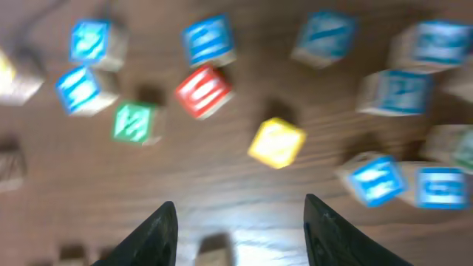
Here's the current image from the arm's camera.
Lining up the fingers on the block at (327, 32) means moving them 0.070 m to the right and 0.064 m up.
